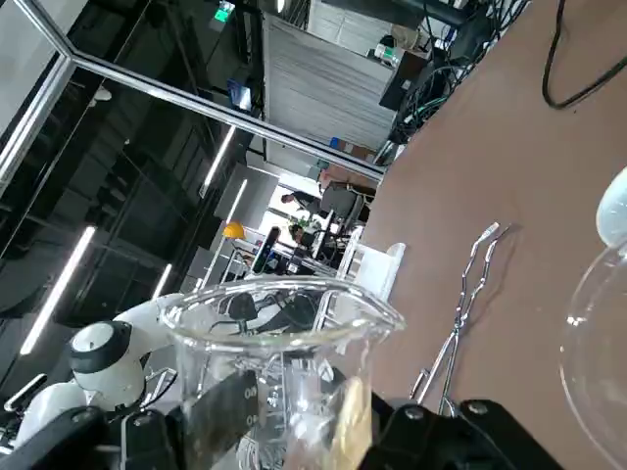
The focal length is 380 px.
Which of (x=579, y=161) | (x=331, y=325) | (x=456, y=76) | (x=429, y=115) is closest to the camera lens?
(x=331, y=325)

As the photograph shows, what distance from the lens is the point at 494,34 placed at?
0.701 metres

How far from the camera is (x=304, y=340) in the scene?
3.78 inches

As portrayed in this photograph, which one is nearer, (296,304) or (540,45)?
(296,304)

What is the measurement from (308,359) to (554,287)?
0.268m

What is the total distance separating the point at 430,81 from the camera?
0.908m

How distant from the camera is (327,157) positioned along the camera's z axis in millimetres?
1288

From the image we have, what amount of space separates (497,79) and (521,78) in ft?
0.316

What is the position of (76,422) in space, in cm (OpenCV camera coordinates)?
(-5.8, 4.5, 9.2)

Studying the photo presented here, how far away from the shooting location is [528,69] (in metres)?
0.489

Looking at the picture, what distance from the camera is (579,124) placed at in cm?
33.9

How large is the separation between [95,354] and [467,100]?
0.748 metres

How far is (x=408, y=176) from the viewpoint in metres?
0.932

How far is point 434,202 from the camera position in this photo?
660 mm

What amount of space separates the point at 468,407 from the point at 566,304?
22.4cm

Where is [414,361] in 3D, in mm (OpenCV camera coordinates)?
(128, 161, 486)

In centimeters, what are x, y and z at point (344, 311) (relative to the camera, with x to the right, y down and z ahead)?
(1.1, 2.7, 13.6)

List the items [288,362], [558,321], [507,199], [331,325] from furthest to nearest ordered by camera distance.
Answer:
[507,199] > [558,321] > [331,325] > [288,362]

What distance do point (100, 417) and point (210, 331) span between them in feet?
0.141

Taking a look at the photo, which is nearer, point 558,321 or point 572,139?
point 558,321

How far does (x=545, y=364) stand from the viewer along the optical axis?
10.57 inches

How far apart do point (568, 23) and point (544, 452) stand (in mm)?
515

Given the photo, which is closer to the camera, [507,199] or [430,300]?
[507,199]
